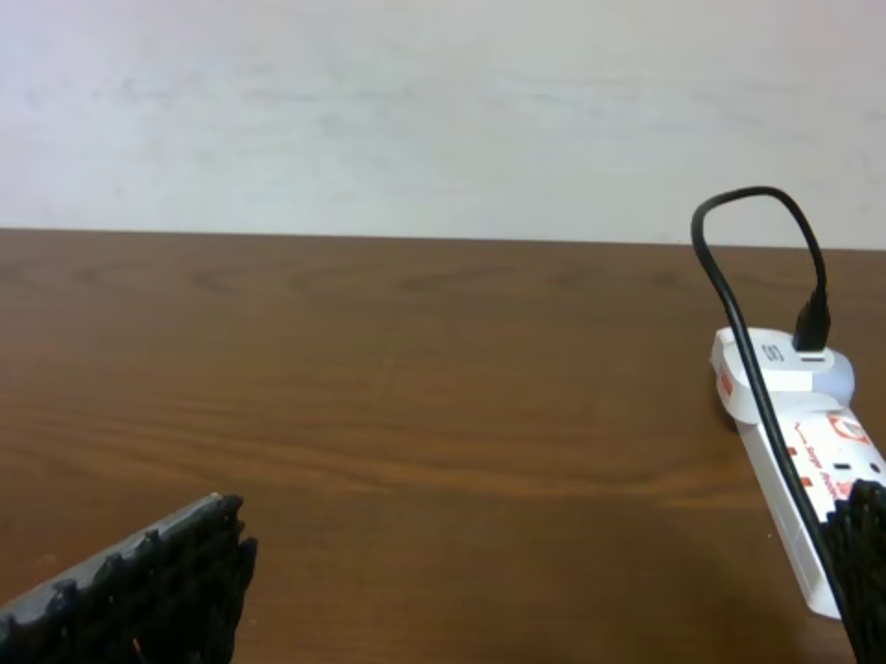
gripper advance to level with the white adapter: 18.0 centimetres
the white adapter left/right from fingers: 16.0 centimetres to the right
